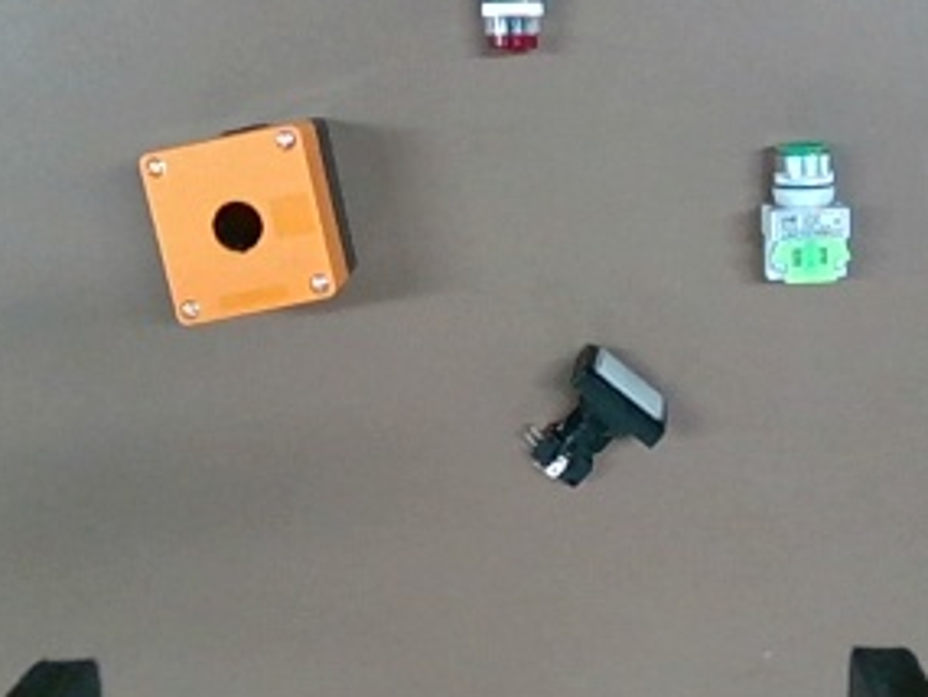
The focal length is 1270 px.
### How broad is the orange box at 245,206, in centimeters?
8.0 cm.

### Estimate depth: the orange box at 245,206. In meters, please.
0.551 m.

